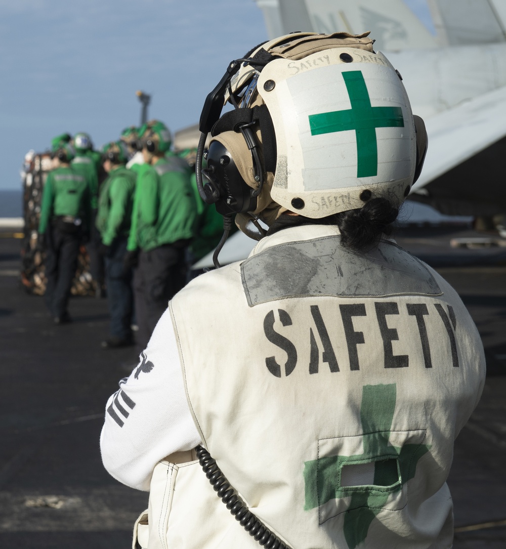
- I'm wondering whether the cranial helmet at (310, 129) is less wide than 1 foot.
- yep
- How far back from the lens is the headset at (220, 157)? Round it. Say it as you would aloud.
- five feet
